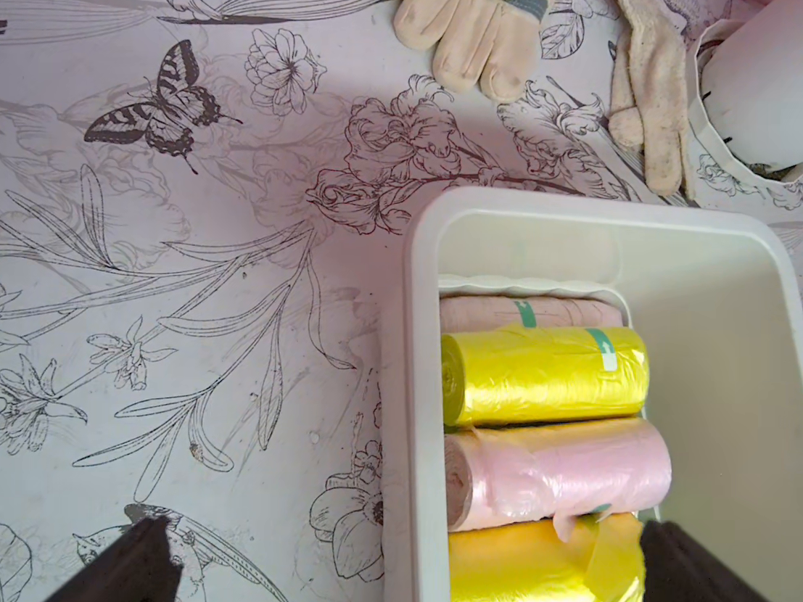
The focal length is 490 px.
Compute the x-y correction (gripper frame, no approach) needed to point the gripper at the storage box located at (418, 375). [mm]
Right by 3 mm, down by 24 mm.
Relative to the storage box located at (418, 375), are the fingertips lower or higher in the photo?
Lower.
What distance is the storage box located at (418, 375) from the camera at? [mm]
180 mm.
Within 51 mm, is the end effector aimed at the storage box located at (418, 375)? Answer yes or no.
Yes.
